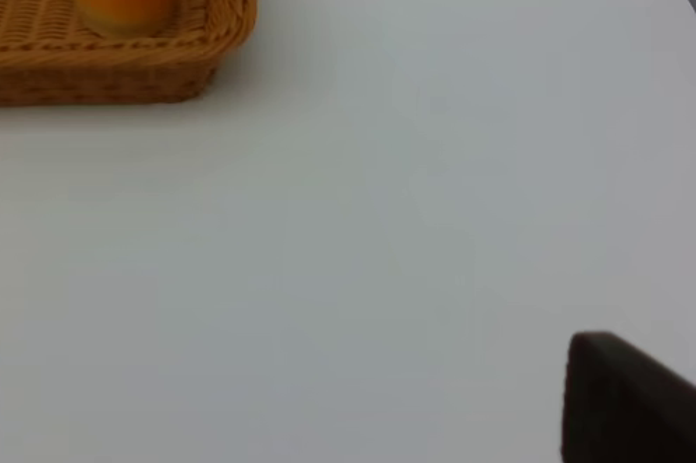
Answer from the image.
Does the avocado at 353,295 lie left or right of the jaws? I can't answer that: there isn't an avocado in the photo.
Give the pixel coordinates of the tan basket. 11,73
